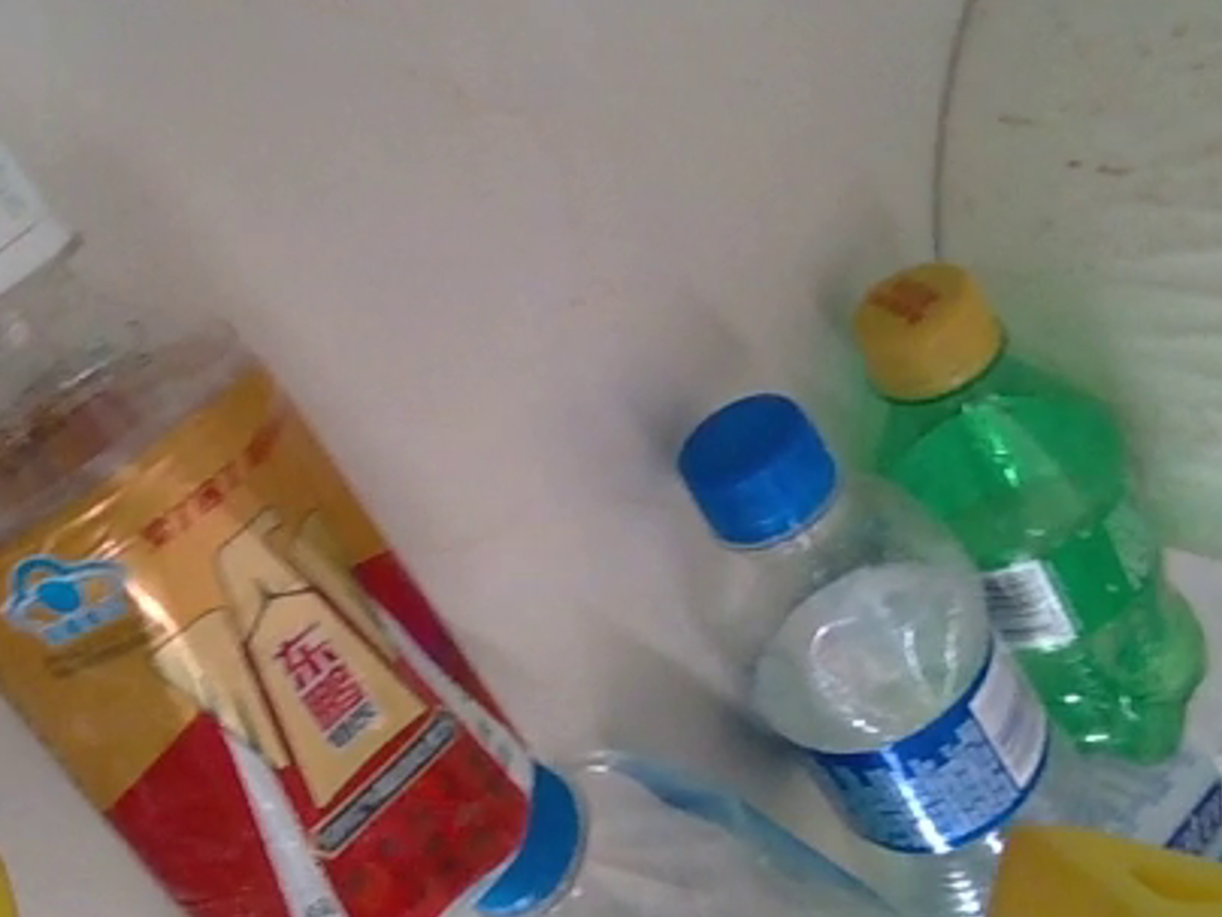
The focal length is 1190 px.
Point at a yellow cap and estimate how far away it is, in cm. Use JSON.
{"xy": [924, 322], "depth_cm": 26.7}
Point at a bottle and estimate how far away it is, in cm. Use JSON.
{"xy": [1017, 458], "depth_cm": 27.8}
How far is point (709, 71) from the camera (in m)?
0.269
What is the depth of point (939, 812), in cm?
27.2
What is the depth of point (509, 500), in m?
0.251
